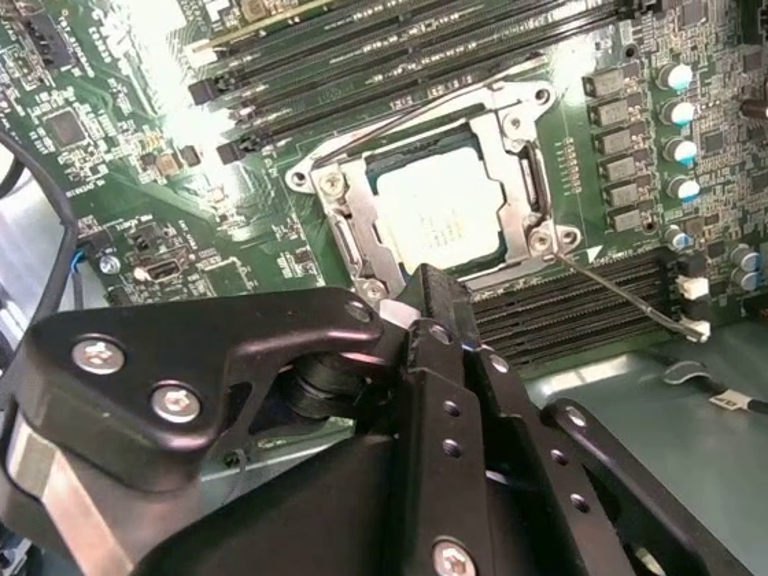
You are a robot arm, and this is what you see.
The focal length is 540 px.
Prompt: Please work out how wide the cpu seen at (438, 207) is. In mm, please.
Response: 49 mm

